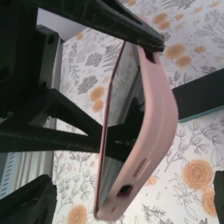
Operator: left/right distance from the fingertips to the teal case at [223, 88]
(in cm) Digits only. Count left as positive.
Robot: -13.4
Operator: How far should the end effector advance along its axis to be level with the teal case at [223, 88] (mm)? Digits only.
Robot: 227
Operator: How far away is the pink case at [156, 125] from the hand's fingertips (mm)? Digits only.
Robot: 46
